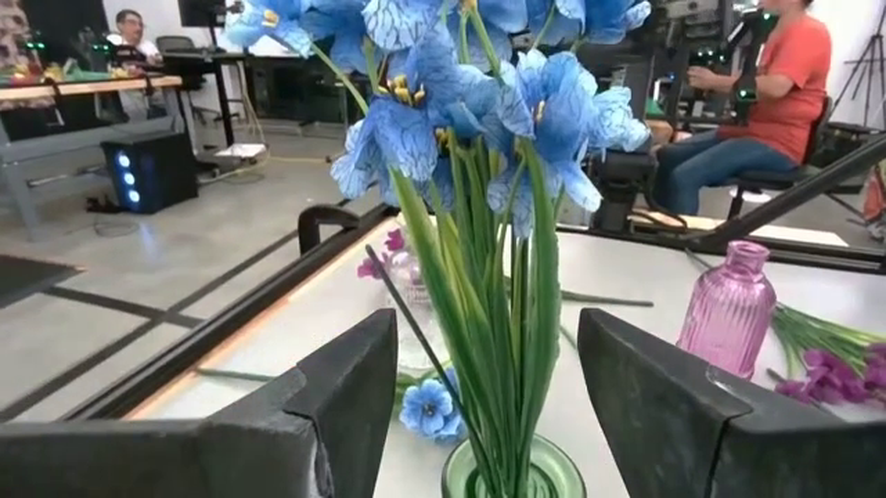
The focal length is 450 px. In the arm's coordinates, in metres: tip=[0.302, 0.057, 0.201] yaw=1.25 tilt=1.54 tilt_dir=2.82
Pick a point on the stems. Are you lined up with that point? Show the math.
Stems: pixel (485, 318)
Where the gripper would land if lowered vertically: below the picture
Gap right in the picture ≈ 0.000 m
Gap up in the picture ≈ 0.015 m
Picture right, in the arm's axes = (cos(yaw), sin(yaw)) = (cos(1.25), sin(1.25)) = (0.315, 0.949)
Picture up, in the arm's axes = (-sin(yaw), cos(yaw)) = (-0.949, 0.315)
Move = gap right · picture right + gap up · picture up = 0.000 · (0.315, 0.949) + 0.015 · (-0.949, 0.315) = (-0.014, 0.005) m
Goal = tip + move = (0.302, 0.057) + (-0.014, 0.005) = (0.288, 0.062) m
Length of the move = √((-0.014)² + 0.005²) = 0.015 m
Lined up (within 0.02 m)? 0.015 < 0.02, so yes
